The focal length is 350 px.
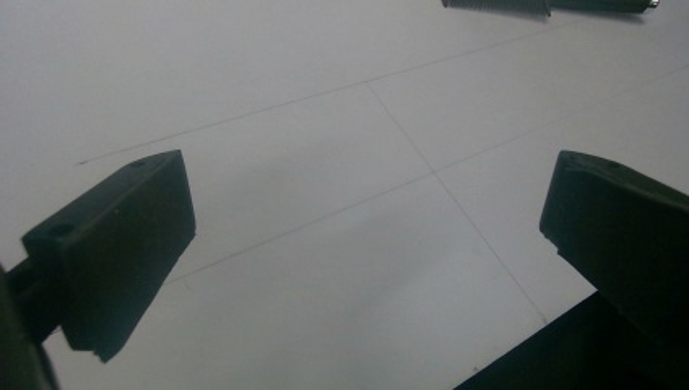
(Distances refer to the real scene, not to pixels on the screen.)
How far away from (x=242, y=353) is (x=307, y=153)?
0.12m

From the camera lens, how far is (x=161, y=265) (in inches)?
2.93

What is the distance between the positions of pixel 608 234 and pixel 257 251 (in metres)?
0.16

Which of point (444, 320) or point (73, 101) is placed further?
point (73, 101)

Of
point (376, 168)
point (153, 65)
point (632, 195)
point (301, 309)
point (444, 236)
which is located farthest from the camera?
point (153, 65)

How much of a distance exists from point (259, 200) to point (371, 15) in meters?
0.21

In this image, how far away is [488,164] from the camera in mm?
241

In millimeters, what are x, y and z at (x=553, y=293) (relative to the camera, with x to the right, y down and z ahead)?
(119, 56, 197)

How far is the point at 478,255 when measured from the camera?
20.4 centimetres

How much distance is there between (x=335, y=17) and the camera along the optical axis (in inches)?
12.27

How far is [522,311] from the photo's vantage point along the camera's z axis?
0.622ft

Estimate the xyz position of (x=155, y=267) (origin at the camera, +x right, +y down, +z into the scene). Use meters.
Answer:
(-0.039, 0.015, 0.072)

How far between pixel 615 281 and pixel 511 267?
0.473ft

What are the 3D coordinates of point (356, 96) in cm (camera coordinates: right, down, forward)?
(1.0, -7.3, 26.2)

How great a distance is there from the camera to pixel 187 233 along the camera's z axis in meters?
0.09

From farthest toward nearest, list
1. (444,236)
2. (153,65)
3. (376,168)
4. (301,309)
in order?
(153,65) > (376,168) > (444,236) > (301,309)

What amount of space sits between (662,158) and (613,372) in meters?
0.18

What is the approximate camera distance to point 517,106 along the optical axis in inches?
10.89

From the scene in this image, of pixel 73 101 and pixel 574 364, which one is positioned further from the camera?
pixel 73 101

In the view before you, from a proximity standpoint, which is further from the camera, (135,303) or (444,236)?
(444,236)

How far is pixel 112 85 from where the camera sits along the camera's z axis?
239 millimetres

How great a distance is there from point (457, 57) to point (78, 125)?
0.937 feet

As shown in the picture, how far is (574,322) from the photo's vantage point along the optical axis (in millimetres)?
190
